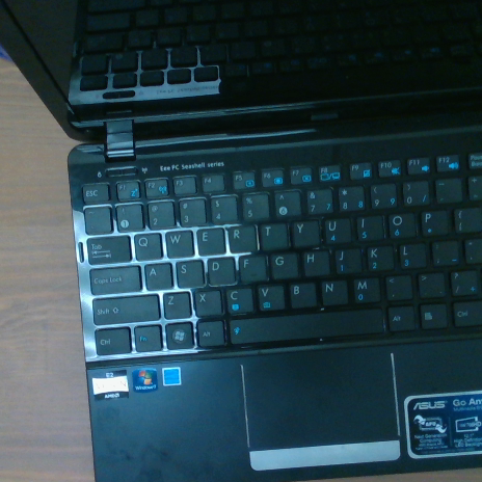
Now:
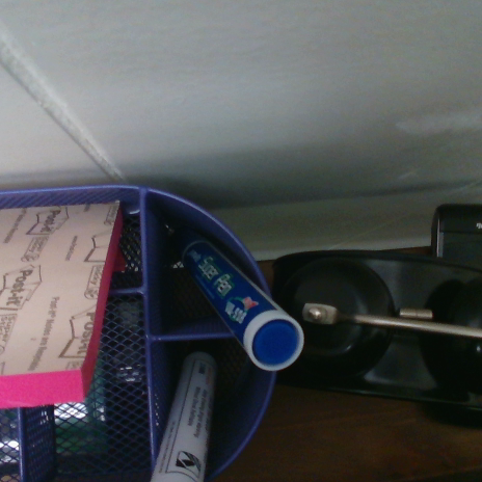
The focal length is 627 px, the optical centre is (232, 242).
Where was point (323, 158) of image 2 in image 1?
out of view
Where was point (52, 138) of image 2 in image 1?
out of view
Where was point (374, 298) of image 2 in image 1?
out of view
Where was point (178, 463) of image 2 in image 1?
out of view
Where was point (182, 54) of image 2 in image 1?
out of view
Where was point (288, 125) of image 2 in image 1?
out of view
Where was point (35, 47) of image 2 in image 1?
out of view
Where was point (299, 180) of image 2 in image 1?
out of view
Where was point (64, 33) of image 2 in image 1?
out of view
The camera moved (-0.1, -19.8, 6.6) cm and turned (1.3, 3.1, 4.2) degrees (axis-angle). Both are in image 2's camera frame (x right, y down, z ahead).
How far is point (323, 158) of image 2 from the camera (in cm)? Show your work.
Match in image 1: out of view, so can't triangulate
Depth by eye ≈ 23.6 cm
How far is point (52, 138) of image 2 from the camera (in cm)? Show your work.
Match in image 1: out of view, so can't triangulate
Depth by eye ≈ 17.7 cm
